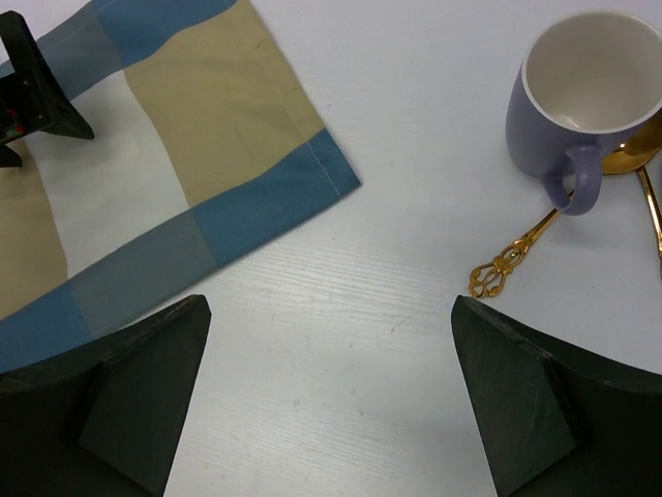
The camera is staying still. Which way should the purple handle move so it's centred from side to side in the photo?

Left

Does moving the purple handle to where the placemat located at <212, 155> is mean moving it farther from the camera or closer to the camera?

Farther

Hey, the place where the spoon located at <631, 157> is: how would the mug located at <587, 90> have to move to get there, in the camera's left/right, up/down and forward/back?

Right by 4.4 cm, down by 4.3 cm and forward by 1.8 cm

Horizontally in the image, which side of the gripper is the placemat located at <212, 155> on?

Left

